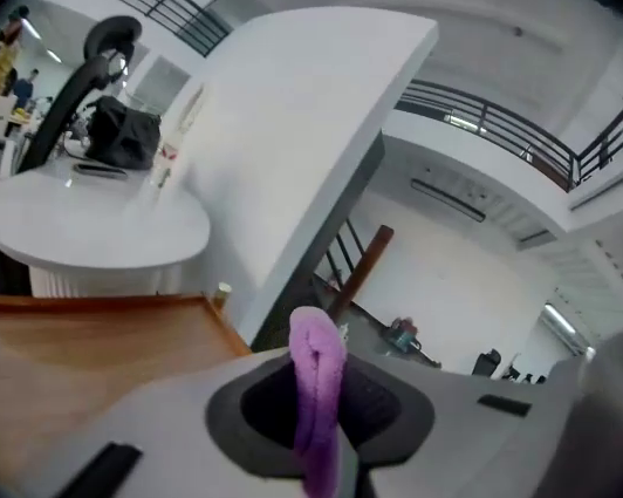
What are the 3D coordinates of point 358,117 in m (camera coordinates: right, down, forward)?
(0.129, -0.367, 0.425)

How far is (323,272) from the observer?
10.878 feet

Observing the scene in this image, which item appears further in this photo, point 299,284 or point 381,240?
point 381,240

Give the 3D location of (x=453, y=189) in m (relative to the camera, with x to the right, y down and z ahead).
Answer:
(2.157, -0.946, 2.208)

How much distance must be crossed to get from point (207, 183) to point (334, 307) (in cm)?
158.7

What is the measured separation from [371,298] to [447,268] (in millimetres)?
1355

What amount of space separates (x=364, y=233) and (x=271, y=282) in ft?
9.218

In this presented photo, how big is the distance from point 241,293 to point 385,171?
3.359 m

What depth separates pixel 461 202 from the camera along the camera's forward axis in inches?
76.42

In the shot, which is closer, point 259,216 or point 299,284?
point 259,216

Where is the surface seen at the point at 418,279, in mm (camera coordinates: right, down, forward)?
(1743, 479, 2580)

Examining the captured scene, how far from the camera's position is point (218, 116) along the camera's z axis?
84.8 cm

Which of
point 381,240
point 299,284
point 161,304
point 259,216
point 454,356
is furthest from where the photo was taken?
point 454,356

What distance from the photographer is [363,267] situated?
1748 millimetres

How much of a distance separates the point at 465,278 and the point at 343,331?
88.95 inches

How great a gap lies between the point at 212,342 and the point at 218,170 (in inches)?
28.05

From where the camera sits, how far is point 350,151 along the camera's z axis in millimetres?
450

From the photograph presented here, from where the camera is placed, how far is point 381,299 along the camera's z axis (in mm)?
2800

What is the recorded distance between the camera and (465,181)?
1965 millimetres

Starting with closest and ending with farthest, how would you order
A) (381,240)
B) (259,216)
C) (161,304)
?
1. (161,304)
2. (259,216)
3. (381,240)

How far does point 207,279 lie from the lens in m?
0.575

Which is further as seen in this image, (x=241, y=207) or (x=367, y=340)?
(x=367, y=340)

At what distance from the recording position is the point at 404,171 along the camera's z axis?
2702mm
